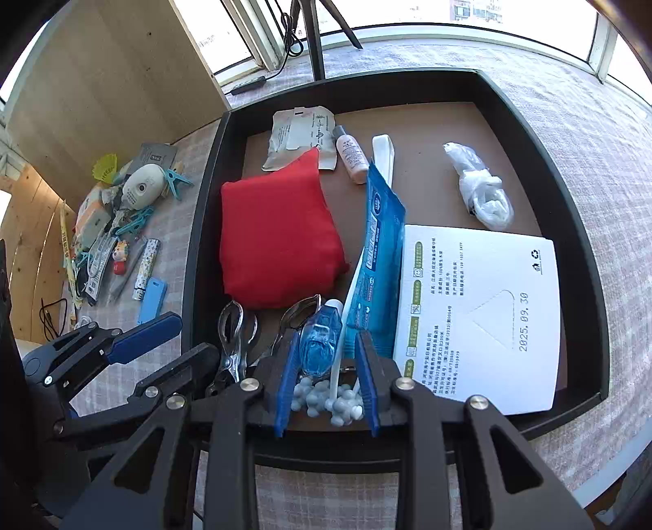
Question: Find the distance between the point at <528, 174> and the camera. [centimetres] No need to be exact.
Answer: It's 16 centimetres away.

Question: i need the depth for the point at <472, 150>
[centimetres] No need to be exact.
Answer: Maybe 17 centimetres.

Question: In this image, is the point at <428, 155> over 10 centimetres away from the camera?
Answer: yes

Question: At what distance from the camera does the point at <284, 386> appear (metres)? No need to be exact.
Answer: Around 0.08 metres.

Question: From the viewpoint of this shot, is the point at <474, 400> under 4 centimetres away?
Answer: no

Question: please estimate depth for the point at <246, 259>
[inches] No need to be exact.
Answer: 7 inches from the camera.

